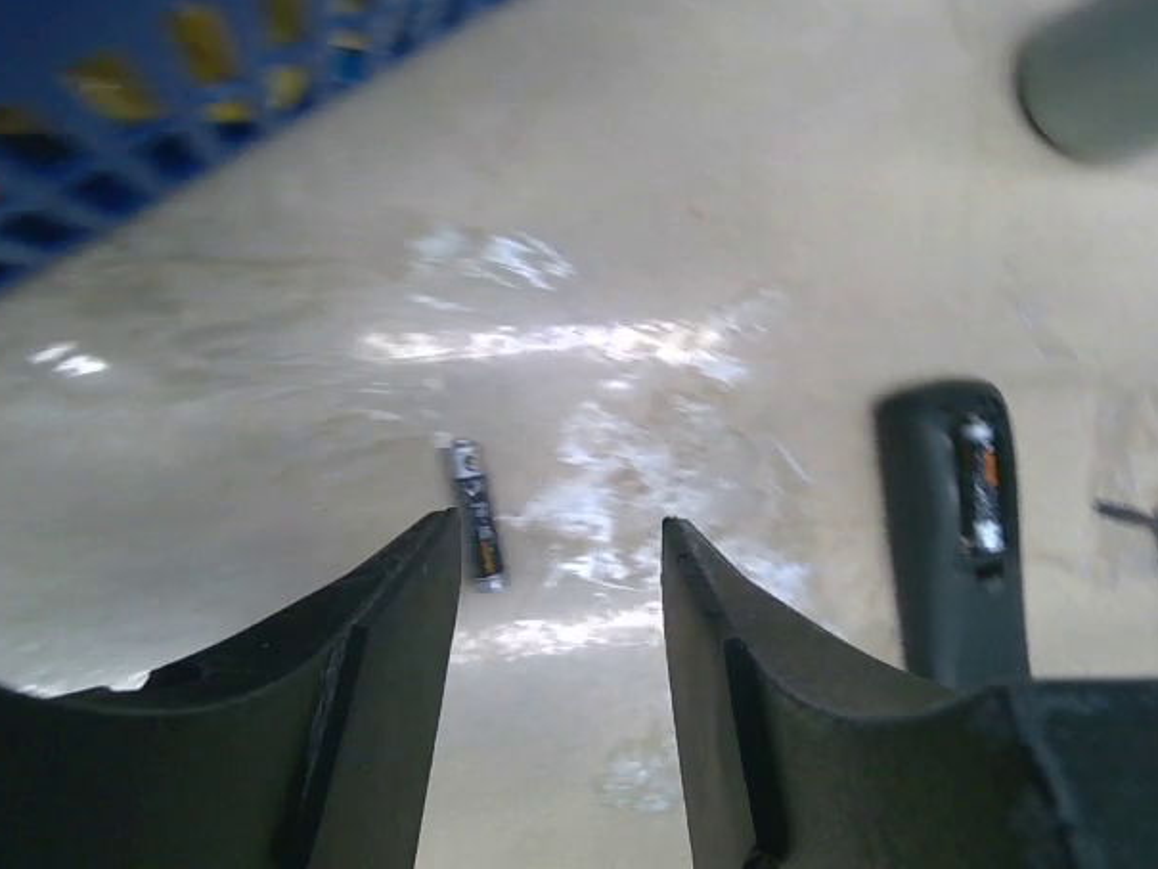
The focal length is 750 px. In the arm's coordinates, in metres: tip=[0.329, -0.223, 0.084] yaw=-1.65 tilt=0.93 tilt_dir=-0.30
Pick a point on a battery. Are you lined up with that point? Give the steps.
Battery: at (487, 571)
Where the gripper would land, going straight down: (497, 513)
Gap right in the picture ≈ -0.003 m
Gap up in the picture ≈ -0.016 m
Picture right, in the arm's axes = (cos(yaw), sin(yaw)) = (cos(-1.65), sin(-1.65)) = (-0.079, -0.997)
Picture up, in the arm's axes = (-sin(yaw), cos(yaw)) = (0.997, -0.079)
Move = gap right × picture right + gap up × picture up = -0.003 × (-0.079, -0.997) + (-0.016) × (0.997, -0.079) = (-0.016, 0.004) m
Target = tip + move = (0.329, -0.223) + (-0.016, 0.004) = (0.313, -0.219) m
Distance to move = √((-0.016)² + 0.004²) = 0.016 m
Lined up (within 0.02 m)? 0.016 < 0.02, so yes
